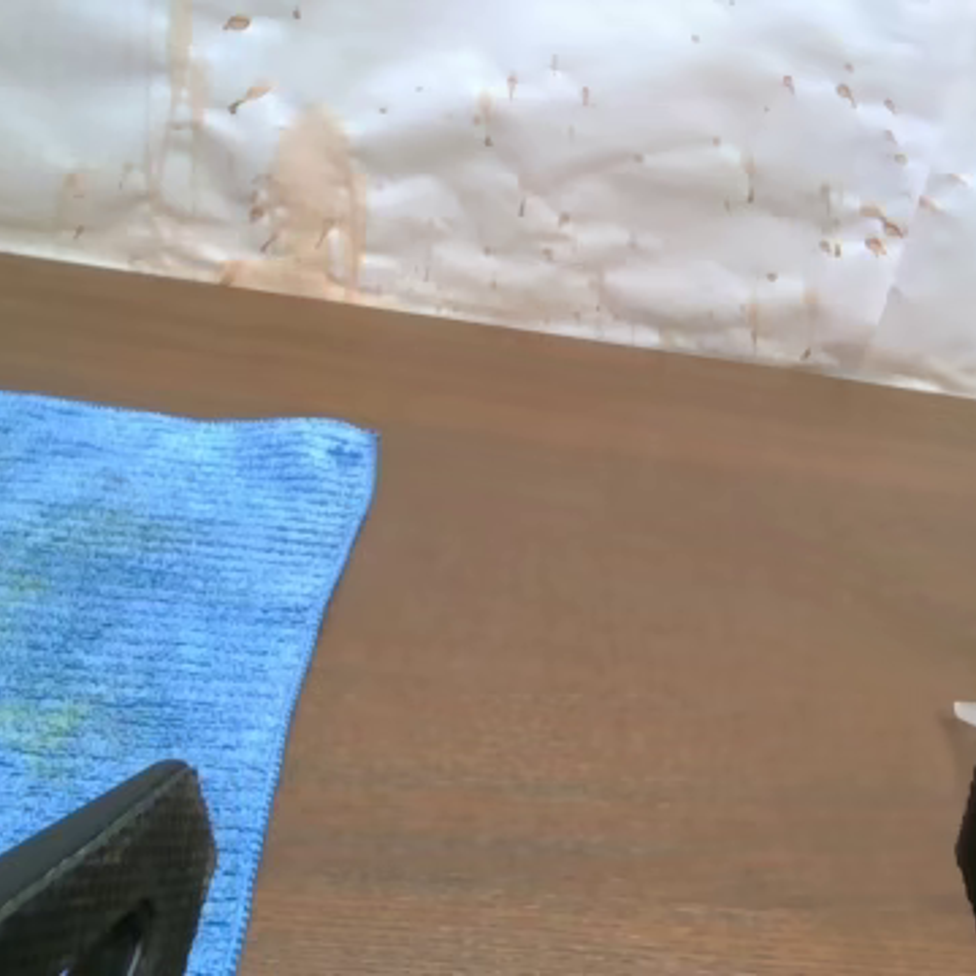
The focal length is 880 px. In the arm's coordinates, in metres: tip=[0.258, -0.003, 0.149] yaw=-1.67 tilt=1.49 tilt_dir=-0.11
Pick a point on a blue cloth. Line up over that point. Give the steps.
Blue cloth: pixel (25, 570)
Going straight down, the gripper lands: below the picture
Error right in the picture ~ -0.190 m
Error up in the picture ~ 0.185 m
Picture right, in the arm's axes = (cos(yaw), sin(yaw)) = (cos(-1.67), sin(-1.67)) = (-0.099, -0.995)
Picture up, in the arm's axes = (-sin(yaw), cos(yaw)) = (0.995, -0.099)
Move = error right * picture right + error up * picture up = -0.190 * (-0.099, -0.995) + 0.185 * (0.995, -0.099) = (0.203, 0.171) m
Target = tip + move = (0.258, -0.003) + (0.203, 0.171) = (0.461, 0.168) m
Distance to move = sqrt(0.203**2 + 0.171**2) = 0.265 m
Already lined up (within 0.02 m)? 0.265 >= 0.02, so no
